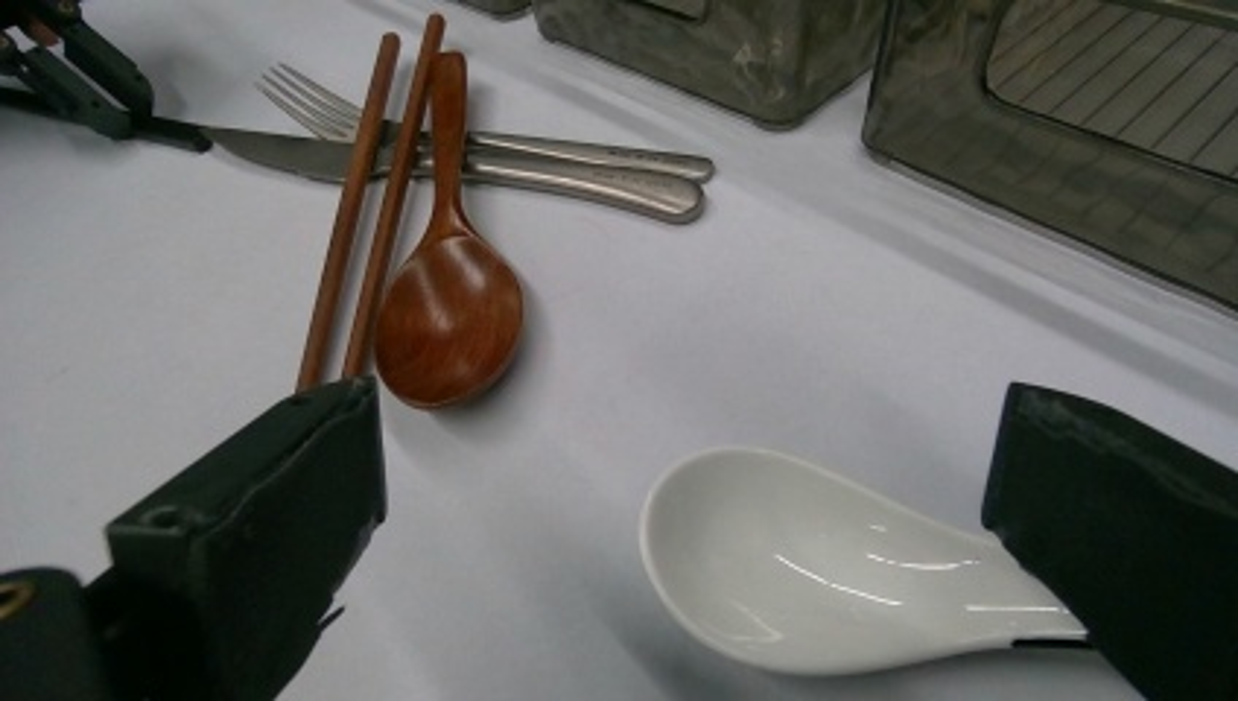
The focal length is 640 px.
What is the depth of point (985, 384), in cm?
15.1
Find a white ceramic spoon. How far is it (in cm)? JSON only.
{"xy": [819, 576], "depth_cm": 12.2}
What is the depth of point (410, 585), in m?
0.14
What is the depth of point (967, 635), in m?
0.11
